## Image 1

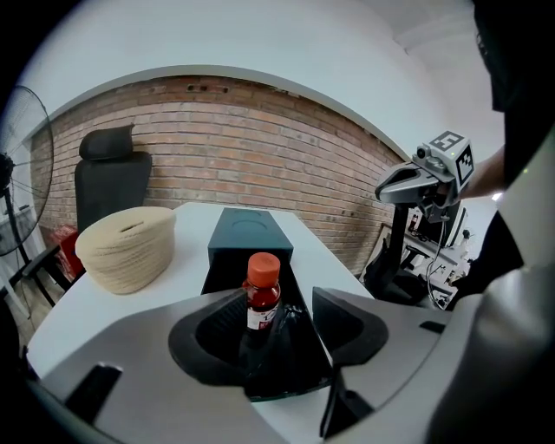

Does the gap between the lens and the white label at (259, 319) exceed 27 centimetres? No
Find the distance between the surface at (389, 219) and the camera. 120.0 centimetres
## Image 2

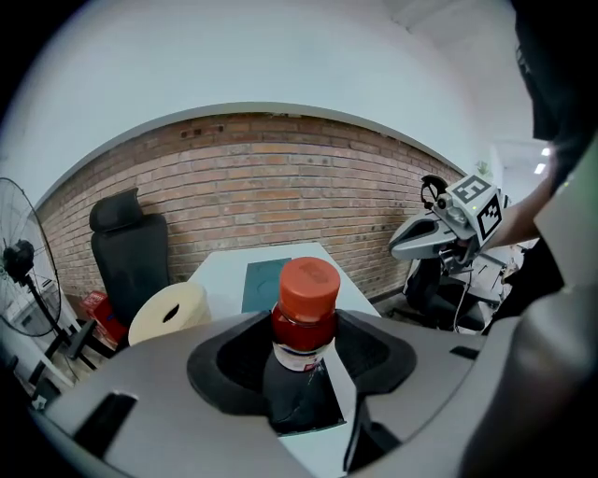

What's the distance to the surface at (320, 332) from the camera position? 7.3 centimetres
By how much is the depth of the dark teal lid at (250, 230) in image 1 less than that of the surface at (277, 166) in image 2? 39.0 centimetres
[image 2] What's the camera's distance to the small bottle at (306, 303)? 6.0 centimetres
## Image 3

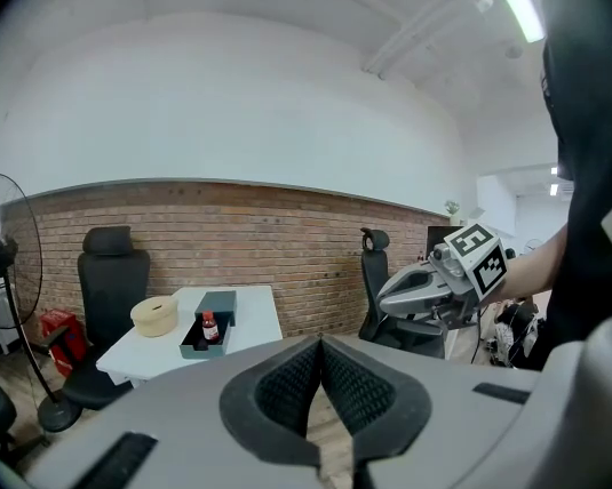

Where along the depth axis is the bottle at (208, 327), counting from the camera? 49.7 centimetres
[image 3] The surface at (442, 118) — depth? 172.9 centimetres
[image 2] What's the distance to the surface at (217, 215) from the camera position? 67.4 centimetres
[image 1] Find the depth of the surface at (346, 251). 114.6 centimetres
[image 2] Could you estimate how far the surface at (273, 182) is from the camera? 69.9 centimetres
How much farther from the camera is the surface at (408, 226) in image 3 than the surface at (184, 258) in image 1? 143.7 centimetres
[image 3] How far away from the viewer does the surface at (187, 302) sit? 80.5 centimetres
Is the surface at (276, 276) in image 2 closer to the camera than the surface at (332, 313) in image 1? No
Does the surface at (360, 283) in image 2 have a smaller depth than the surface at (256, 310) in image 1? No
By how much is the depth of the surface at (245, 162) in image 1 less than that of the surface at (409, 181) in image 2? 26.0 centimetres
